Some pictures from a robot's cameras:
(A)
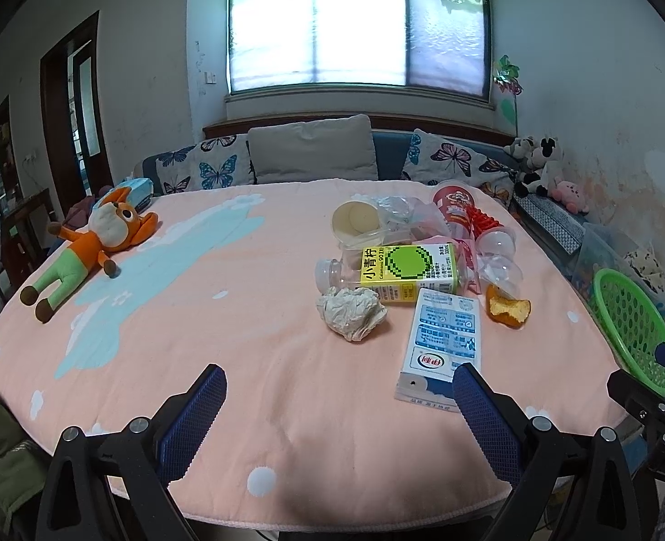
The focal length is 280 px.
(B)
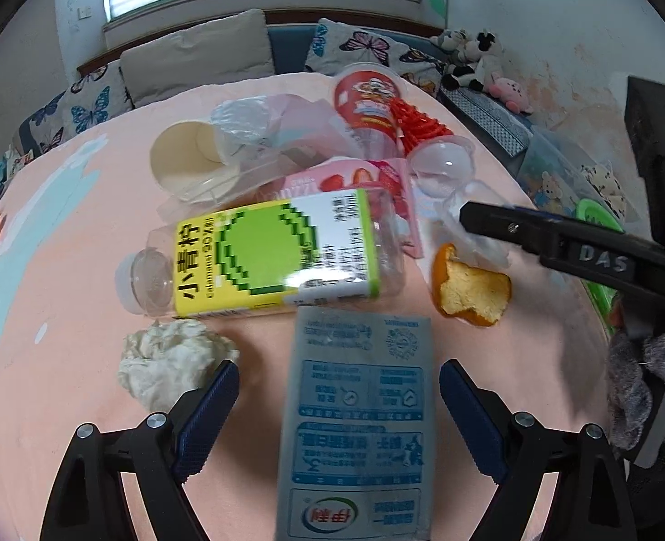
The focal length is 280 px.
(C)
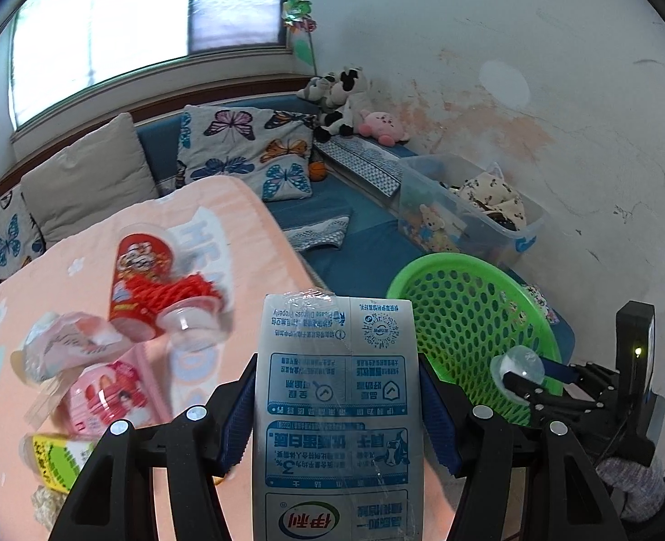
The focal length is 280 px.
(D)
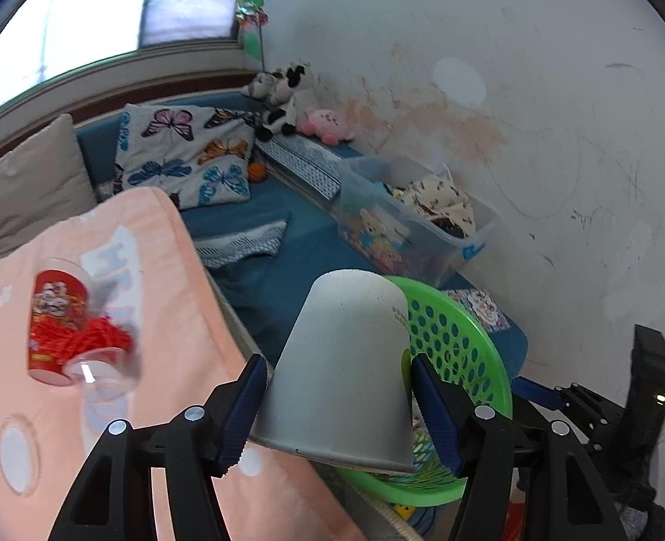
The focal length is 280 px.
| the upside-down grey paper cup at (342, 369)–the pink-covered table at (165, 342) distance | 22.9 centimeters. |
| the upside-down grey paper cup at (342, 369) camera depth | 9.2 centimeters. |
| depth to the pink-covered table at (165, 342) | 24.0 centimeters. |
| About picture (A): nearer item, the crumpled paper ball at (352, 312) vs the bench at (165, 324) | The crumpled paper ball. |
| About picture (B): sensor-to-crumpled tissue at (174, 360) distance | 9.9 centimeters. |
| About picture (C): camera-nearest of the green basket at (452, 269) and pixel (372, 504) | Pixel (372, 504). |
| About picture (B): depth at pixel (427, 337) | 12.0 centimeters. |
